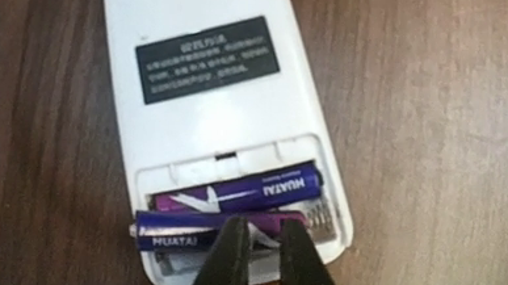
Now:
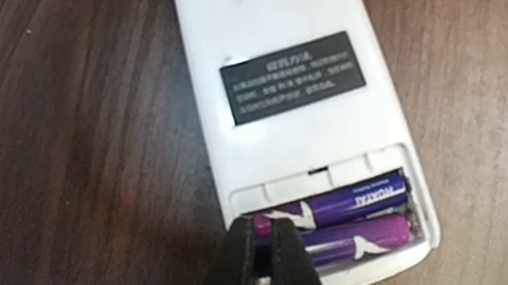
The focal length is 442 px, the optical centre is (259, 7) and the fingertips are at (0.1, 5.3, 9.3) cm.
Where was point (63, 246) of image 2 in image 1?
[6, 249]
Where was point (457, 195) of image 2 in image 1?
[398, 189]
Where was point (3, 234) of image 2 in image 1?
out of view
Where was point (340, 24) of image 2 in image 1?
[260, 8]
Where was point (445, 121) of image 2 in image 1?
[383, 113]
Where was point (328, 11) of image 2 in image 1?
out of view
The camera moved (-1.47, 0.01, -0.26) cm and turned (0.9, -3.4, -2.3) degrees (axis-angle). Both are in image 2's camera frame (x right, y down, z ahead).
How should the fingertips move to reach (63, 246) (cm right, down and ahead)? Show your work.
Match in image 1: (6, 249)
Lens distortion: too large to triangulate
Depth by eye: about 11.6 cm
Right of the camera: about -6.2 cm
Down from the camera: about 7.5 cm
From the fingertips = (right, down, depth) - fingertips = (-6.2, 7.5, 11.6) - (0.1, 5.3, 9.3) = (-6.3, 2.2, 2.3) cm
Would the fingertips close on that exact spot? no
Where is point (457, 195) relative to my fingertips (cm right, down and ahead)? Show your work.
Match in image 1: (398, 189)
Lens distortion: too large to triangulate
Depth by eye: about 11.7 cm
Right of the camera: about 6.0 cm
Down from the camera: about 5.7 cm
From the fingertips = (right, down, depth) - fingertips = (6.0, 5.7, 11.7) - (0.1, 5.3, 9.3) = (5.9, 0.4, 2.4) cm
Would the fingertips close on that exact spot? no
